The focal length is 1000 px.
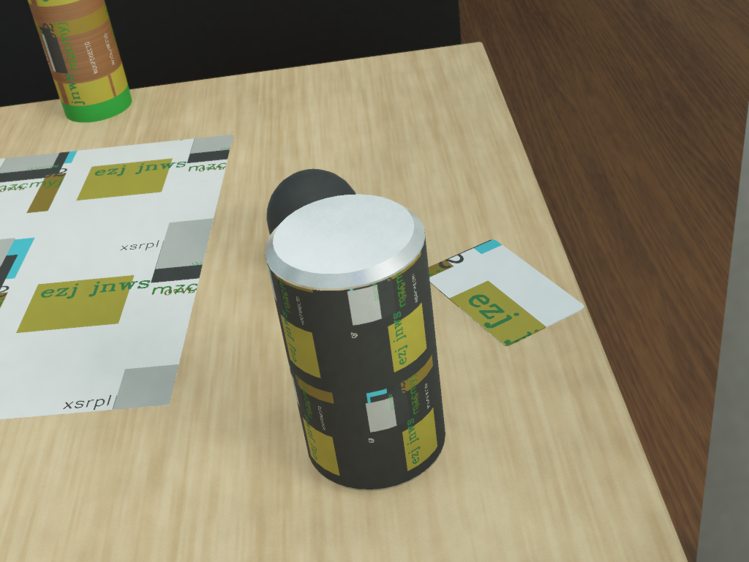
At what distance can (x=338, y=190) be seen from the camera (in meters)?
0.579

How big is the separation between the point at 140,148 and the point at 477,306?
1.080ft

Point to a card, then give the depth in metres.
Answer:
[502,292], 0.564 metres

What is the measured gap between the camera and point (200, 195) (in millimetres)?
692

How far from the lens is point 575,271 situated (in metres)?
1.819

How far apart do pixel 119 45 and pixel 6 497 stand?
71.2 cm

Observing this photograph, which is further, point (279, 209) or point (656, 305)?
point (656, 305)

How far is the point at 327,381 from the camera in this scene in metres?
0.416

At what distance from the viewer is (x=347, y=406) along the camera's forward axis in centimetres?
42.2

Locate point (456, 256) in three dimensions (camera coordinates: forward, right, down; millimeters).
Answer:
(597, 48, -15)

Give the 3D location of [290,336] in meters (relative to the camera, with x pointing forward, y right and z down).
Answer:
(0.416, -0.035, 0.023)

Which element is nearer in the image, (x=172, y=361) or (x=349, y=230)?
(x=349, y=230)

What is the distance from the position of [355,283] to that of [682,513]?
1103 millimetres

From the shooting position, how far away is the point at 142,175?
2.374 feet

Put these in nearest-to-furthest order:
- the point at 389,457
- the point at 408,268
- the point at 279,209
the point at 408,268 → the point at 389,457 → the point at 279,209

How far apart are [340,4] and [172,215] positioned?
48.6cm

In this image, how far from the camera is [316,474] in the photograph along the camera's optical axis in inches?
18.47

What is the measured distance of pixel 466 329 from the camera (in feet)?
1.779
